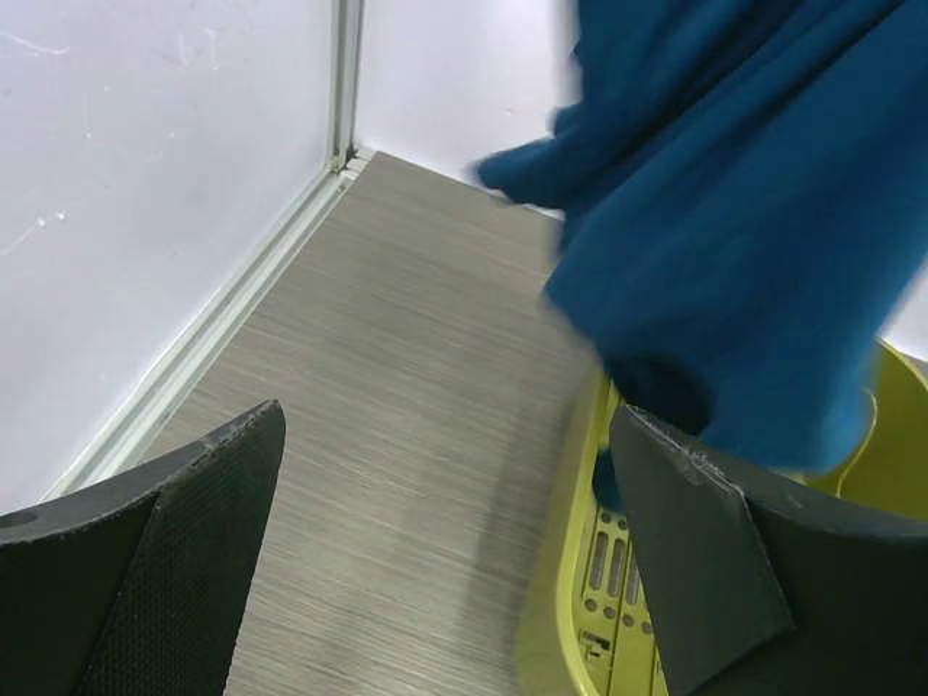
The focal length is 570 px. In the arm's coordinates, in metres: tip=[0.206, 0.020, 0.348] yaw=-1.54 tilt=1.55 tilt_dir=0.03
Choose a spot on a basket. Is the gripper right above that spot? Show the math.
Basket: pixel (557, 603)
Spot straight below the gripper: (361, 662)
Offset right in the picture ~ 0.089 m
Offset up in the picture ~ 0.001 m
Picture right, in the arm's axes = (cos(yaw), sin(yaw)) = (cos(-1.54), sin(-1.54)) = (0.031, -1.000)
Picture up, in the arm's axes = (-sin(yaw), cos(yaw)) = (1.000, 0.031)
Move = offset right * picture right + offset up * picture up = 0.089 * (0.031, -1.000) + 0.001 * (1.000, 0.031) = (0.004, -0.089) m
Target = tip + move = (0.206, 0.020) + (0.004, -0.089) = (0.210, -0.069) m
Distance to move = sqrt(0.004**2 + (-0.089)**2) = 0.089 m
Lined up (within 0.02 m)? 0.089 >= 0.02, so no
